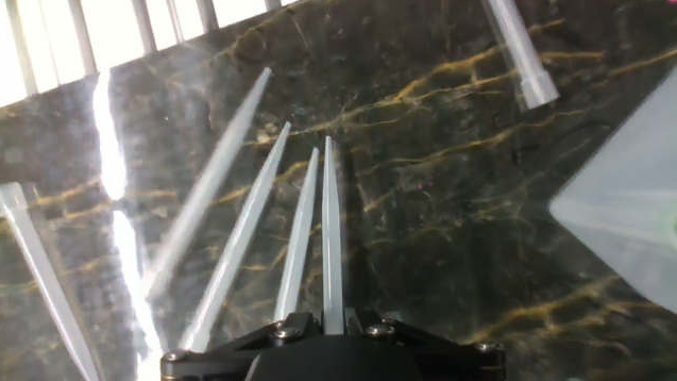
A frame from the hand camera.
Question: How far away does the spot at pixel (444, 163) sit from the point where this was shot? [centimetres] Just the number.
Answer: 27.7

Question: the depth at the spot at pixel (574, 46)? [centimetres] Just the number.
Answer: 27.1

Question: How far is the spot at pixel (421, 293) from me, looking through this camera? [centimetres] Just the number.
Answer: 28.0

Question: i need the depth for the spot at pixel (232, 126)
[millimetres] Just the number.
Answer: 286

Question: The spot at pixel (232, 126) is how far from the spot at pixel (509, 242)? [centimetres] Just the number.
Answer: 17.5

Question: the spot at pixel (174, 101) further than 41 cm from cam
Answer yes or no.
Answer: No.

